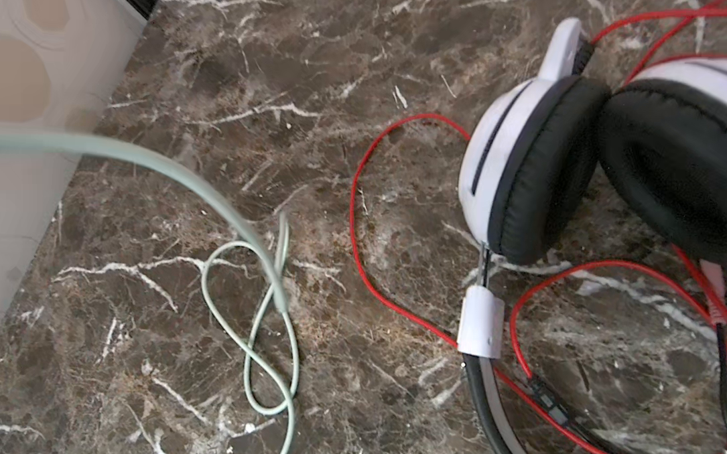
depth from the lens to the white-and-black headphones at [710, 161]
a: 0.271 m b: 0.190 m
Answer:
b
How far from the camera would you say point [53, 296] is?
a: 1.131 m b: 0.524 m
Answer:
b
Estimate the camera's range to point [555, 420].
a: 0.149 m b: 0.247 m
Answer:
b
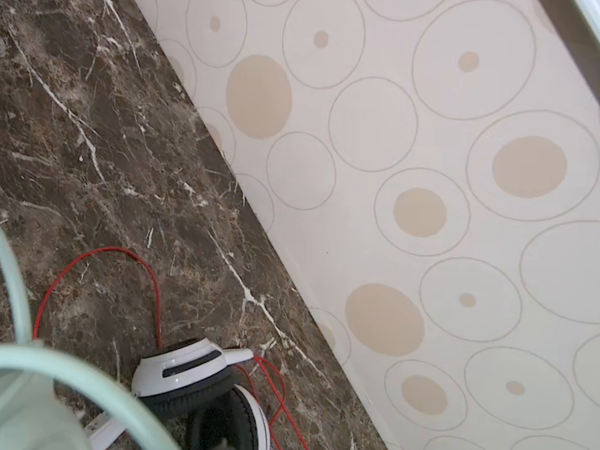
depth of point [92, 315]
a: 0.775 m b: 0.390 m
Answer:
b
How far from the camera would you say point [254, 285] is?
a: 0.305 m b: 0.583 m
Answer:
b
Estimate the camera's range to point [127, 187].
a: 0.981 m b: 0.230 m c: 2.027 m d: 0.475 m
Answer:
d
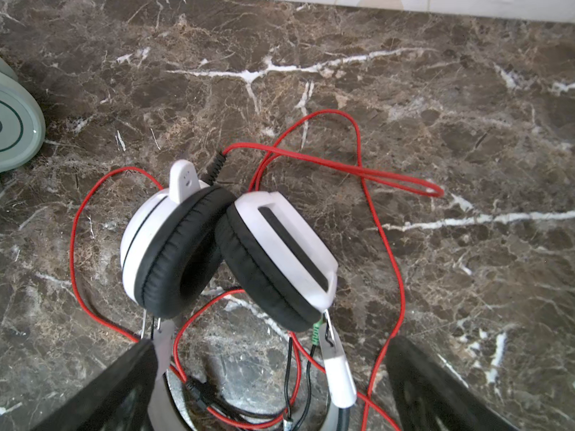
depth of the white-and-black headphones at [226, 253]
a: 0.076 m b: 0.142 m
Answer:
b
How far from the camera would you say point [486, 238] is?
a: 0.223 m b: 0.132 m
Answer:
a
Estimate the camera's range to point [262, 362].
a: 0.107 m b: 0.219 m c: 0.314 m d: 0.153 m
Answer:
b
